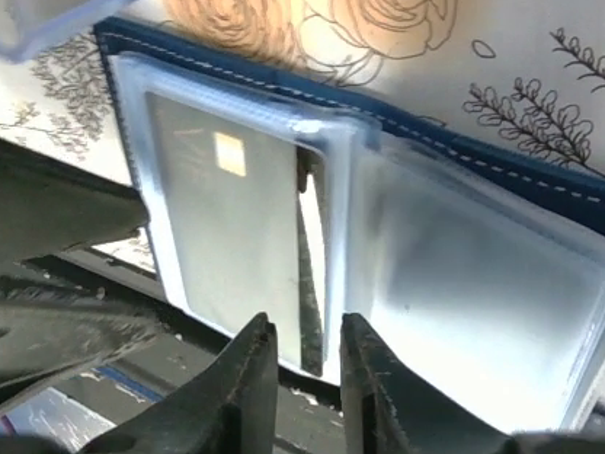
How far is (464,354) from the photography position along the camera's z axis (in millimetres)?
144

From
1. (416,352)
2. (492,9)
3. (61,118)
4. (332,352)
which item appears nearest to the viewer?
(492,9)

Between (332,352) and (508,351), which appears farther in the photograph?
(332,352)

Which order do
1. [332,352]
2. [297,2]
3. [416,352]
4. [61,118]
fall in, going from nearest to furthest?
[297,2] → [416,352] → [332,352] → [61,118]

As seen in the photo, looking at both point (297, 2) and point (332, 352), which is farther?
point (332, 352)

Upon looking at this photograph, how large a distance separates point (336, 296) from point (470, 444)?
9.2 cm

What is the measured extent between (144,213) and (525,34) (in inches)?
4.38

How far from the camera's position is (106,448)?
0.07 m

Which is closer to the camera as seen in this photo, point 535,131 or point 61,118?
point 535,131

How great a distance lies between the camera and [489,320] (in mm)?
134

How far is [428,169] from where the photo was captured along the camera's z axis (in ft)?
0.43

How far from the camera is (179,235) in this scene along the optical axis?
19.0 cm

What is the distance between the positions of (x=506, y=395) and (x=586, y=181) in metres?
0.05

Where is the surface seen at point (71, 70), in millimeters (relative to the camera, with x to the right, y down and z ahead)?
(-69, -47, 192)

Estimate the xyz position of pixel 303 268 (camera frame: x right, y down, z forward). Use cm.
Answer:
(0.0, 1.1, 16.5)

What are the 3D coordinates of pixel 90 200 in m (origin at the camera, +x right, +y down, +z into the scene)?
(-0.057, -0.007, 0.169)

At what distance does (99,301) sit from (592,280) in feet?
0.34

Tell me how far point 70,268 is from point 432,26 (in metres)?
0.20

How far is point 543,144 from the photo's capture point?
4.76 inches

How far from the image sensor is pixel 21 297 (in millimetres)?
133

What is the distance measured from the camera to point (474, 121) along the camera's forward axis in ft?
0.41

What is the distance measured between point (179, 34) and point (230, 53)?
0.051 ft

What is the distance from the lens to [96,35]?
6.91 inches
